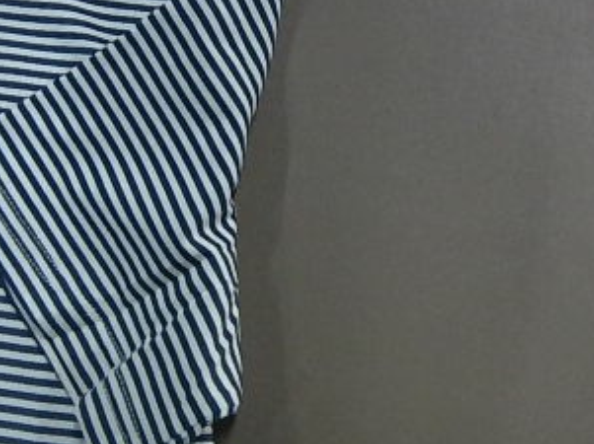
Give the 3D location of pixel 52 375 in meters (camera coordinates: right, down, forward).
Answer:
(-0.099, 0.063, 0.378)

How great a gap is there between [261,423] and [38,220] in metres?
0.127

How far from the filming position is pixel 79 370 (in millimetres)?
378

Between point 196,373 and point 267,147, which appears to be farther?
point 267,147

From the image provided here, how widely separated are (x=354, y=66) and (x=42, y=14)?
0.454ft

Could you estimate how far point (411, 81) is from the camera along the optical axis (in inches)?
15.29

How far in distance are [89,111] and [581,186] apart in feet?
0.689

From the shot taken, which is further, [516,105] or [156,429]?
[516,105]

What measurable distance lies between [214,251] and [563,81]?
0.162 meters

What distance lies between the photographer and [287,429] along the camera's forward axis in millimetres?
369

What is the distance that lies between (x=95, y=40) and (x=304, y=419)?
18.5cm

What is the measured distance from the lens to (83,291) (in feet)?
1.260

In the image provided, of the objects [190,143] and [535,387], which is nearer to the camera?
[535,387]

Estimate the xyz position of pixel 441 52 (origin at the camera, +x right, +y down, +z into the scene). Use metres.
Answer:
(0.062, -0.073, 0.389)

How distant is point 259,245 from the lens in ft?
1.261

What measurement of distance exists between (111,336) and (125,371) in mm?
20

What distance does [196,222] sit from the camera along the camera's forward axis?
0.369 meters

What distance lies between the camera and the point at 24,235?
0.391 meters

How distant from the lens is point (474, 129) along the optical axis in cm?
38.1

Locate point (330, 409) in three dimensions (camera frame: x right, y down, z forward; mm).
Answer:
(14, 76, 368)

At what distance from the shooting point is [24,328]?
38.5 cm
